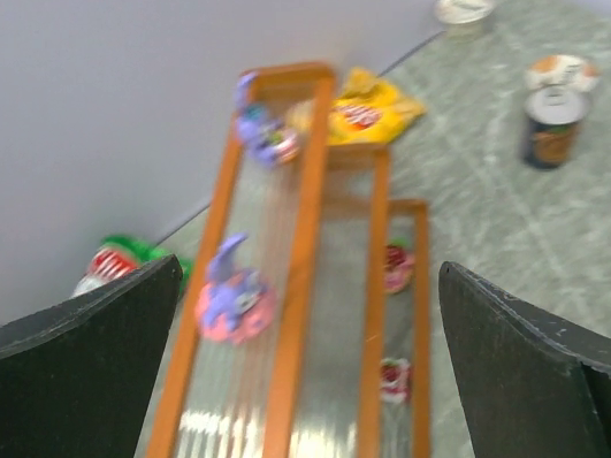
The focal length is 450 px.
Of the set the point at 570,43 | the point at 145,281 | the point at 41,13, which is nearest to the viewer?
the point at 145,281

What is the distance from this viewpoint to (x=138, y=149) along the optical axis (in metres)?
0.655

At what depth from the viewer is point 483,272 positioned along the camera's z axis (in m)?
0.615

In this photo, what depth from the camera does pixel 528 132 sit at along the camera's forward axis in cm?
61.9

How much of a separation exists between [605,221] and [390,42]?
473mm

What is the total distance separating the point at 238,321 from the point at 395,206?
401 millimetres

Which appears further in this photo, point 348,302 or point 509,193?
point 509,193

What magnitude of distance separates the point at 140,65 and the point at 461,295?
1.864 feet

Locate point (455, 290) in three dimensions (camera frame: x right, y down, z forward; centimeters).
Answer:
(4.3, 1.8, 12.8)

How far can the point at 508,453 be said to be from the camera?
91 millimetres

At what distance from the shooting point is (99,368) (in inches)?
4.01

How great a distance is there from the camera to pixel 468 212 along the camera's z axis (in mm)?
664

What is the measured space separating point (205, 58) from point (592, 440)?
2.117ft

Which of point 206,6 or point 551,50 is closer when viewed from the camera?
point 206,6

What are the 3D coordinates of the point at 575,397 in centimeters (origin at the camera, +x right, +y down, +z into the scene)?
(4.1, 2.5, 6.6)

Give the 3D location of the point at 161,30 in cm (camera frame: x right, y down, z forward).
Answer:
(-18.0, -24.9, 56.2)

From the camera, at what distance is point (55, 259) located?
698mm

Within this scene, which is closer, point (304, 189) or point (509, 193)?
point (304, 189)

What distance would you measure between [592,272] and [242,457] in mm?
506

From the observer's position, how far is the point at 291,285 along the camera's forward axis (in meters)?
0.357

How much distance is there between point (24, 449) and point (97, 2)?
0.543 metres

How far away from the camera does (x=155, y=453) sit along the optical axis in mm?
322

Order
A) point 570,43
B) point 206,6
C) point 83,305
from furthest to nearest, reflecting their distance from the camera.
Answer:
point 570,43
point 206,6
point 83,305
